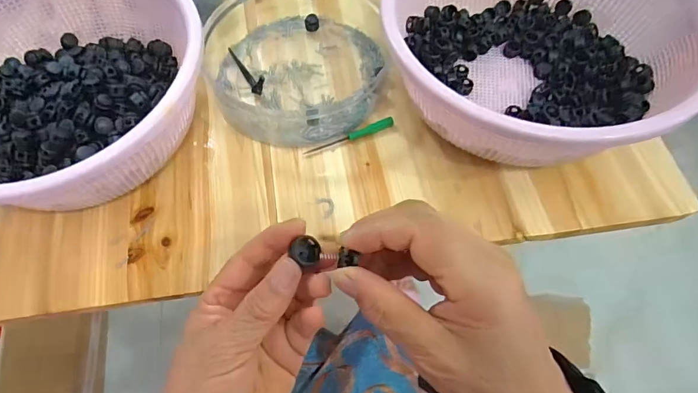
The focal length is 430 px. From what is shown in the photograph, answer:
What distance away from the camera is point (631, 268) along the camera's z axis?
125.4 cm

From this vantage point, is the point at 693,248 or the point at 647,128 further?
the point at 693,248

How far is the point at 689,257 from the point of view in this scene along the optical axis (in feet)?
3.83

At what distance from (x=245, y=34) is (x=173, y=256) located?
291 millimetres

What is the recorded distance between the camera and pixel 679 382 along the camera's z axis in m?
1.13

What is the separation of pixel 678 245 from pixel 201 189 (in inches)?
49.52

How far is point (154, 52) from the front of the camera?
465 mm

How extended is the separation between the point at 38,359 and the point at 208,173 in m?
0.62

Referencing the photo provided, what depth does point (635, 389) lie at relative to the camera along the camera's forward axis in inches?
46.29

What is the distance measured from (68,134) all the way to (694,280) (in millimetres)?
1424

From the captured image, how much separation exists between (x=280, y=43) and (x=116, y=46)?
185 millimetres

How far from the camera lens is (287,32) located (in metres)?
0.52

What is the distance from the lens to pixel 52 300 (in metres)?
0.36

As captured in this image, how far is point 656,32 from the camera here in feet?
2.06

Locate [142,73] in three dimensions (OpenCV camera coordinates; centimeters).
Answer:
(-21.5, -12.7, 42.9)

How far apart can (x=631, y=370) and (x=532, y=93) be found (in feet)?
3.58

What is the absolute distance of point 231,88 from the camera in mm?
475

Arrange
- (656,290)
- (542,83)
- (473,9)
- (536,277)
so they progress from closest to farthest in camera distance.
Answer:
(542,83) → (473,9) → (656,290) → (536,277)

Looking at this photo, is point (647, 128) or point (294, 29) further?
point (294, 29)

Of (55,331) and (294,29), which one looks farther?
(55,331)

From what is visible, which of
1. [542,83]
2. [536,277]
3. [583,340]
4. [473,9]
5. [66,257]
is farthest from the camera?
[536,277]

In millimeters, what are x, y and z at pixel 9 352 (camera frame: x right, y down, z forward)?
(-594, 273, 693)

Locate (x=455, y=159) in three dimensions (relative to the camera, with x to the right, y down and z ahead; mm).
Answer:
(104, -36, 437)
